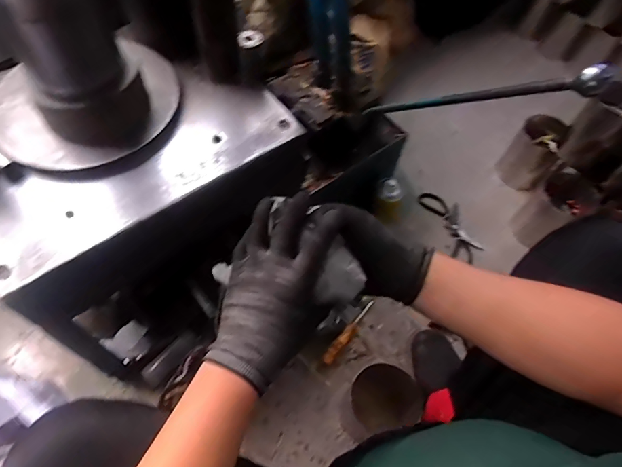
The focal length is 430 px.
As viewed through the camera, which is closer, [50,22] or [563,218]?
[50,22]

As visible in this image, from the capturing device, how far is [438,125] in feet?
3.806

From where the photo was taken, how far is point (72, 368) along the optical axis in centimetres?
85.9

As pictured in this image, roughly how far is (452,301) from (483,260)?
69.2 centimetres

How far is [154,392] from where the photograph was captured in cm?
84.5

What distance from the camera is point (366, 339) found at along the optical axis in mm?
939

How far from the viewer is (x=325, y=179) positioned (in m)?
0.823

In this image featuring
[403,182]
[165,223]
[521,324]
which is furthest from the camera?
[403,182]

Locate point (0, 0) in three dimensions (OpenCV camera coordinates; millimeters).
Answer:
(-320, -240, 429)

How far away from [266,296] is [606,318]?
0.323m

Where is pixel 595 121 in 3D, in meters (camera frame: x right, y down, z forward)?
(0.647, -0.256, 1.006)

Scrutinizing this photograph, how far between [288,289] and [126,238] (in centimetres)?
45.5

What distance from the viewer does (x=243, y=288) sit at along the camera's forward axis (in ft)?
1.404

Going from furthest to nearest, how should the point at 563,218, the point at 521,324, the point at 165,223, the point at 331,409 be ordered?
the point at 563,218 > the point at 331,409 > the point at 165,223 > the point at 521,324

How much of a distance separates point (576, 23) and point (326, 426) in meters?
1.415

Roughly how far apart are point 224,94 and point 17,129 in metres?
0.295

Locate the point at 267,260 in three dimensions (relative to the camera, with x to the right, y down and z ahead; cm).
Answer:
(-4.3, 2.7, 42.4)

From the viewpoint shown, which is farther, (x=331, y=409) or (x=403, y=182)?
(x=403, y=182)

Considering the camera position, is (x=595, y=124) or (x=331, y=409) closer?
(x=331, y=409)

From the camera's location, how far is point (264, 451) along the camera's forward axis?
0.824 meters

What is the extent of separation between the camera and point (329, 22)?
2.309ft

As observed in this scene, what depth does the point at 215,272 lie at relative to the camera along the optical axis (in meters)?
0.523

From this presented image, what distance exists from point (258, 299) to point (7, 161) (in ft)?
1.359
